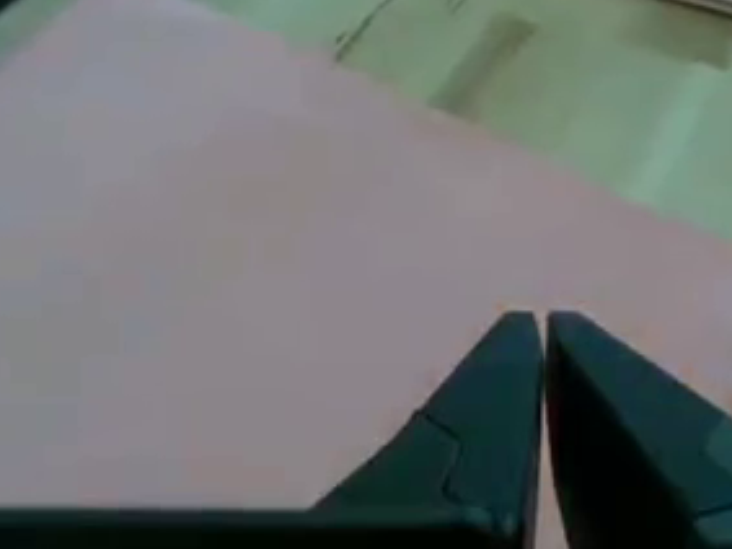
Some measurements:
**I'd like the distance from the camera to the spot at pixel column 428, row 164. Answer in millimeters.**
272 mm.

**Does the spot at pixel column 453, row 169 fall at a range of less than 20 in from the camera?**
Yes.

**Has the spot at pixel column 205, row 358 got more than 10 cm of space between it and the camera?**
Yes.

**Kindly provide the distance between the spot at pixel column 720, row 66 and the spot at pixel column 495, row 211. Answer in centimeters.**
10.7 cm.

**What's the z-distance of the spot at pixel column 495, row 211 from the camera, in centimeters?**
25.6 cm.

